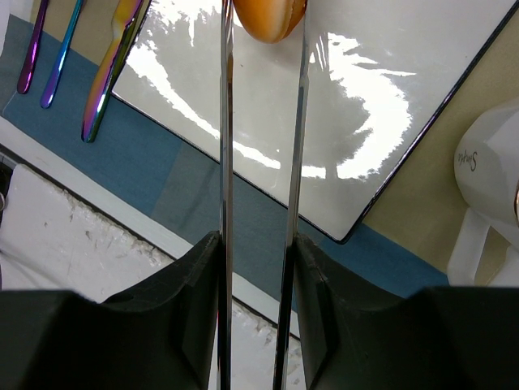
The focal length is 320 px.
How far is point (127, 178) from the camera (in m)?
0.287
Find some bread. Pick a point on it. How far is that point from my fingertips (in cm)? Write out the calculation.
Where the fingertips would meet: pixel (256, 238), depth ≈ 14.9 cm
Bread: pixel (268, 18), depth ≈ 17.0 cm
Forward = object depth - fingertip depth = 17.0 - 14.9 = 2.1 cm
Right of the fingertips ≈ 0.6 cm
Down from the fingertips ≈ -11.5 cm
Distance = √(forward² + right² + down²) = √(2.1² + 0.6² + (-11.5)²) = 11.7 cm
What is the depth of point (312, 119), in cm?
22.5
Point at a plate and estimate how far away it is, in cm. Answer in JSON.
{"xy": [389, 122], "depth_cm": 21.1}
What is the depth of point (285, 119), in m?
0.230
